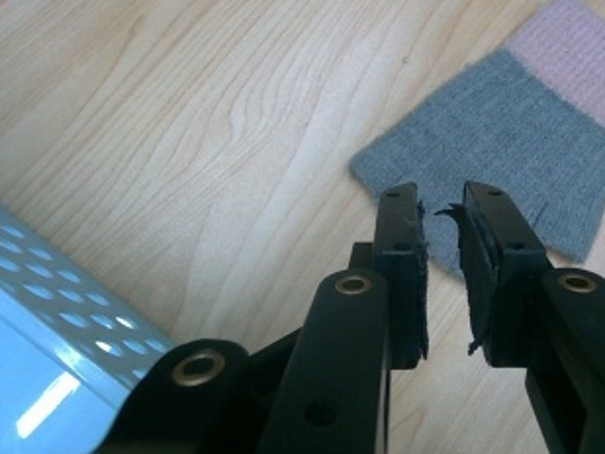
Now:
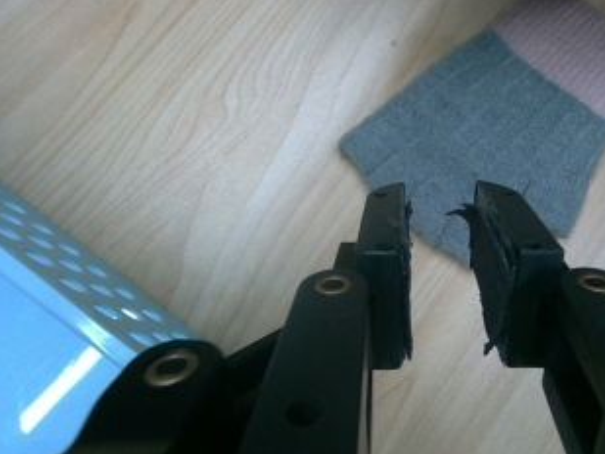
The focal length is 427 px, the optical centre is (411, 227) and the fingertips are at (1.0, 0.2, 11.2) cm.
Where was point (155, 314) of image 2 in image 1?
[157, 343]
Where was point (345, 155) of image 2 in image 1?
[355, 176]
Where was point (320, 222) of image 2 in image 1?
[329, 245]
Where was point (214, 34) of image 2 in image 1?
[220, 49]
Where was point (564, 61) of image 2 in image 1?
[580, 81]
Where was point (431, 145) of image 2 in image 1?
[444, 167]
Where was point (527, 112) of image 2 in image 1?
[542, 133]
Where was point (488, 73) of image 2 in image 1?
[502, 92]
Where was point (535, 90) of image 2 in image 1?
[550, 111]
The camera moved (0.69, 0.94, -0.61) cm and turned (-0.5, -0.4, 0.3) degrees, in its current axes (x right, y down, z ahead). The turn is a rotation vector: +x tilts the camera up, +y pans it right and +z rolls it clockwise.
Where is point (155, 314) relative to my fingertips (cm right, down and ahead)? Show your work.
Same point in image 1: (157, 343)
Lens distortion: small
With the camera's turn undone = (157, 343) rotated by (0.5, 0.4, -0.3) degrees = (162, 340)
Shift in y = 340 - 314 = 26 px
Pixels from centre = 340 - 227 = 113 px
Depth = (focal length × move down - pixels from centre × move ahead) / shift = (427 × 0.94 - 113 × (-0.61)) / 26 = (401.38 - (-68.93)) / 26 = 470.31 / 26 = 18.1 cm
Right of the camera = (x - centre x) × depth / focal length = (155 - 411) × 18.1 / 427 = -10.9 cm
Down from the camera = (y - centre y) × depth / focal length = (314 - 227) × 18.1 / 427 = 3.7 cm
Offset = (right, down, depth) - fingertips = (-10.9, 3.7, 18.1) - (1.0, 0.2, 11.2) = (-11.9, 3.5, 6.9) cm
Would the fingertips close on that exact spot? no
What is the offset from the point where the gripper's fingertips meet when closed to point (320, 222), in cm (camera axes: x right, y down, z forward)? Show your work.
Same point in image 1: (329, 245)
Lens distortion: small
With the camera's turn undone = (329, 245) rotated by (0.5, 0.4, -0.3) degrees = (332, 242)
Shift in y = 242 - 222 = 20 px
Pixels from centre = 242 - 227 = 15 px
Depth = (focal length × move down - pixels from centre × move ahead) / shift = (427 × 0.94 - 15 × (-0.61)) / 20 = (401.38 - (-9.15)) / 20 = 410.53 / 20 = 20.5 cm
Right of the camera = (x - centre x) × depth / focal length = (320 - 411) × 20.5 / 427 = -4.4 cm
Down from the camera = (y - centre y) × depth / focal length = (222 - 227) × 20.5 / 427 = -0.2 cm
Offset = (right, down, depth) - fingertips = (-4.4, -0.2, 20.5) - (1.0, 0.2, 11.2) = (-5.4, -0.4, 9.3) cm
Would the fingertips close on that exact spot? no
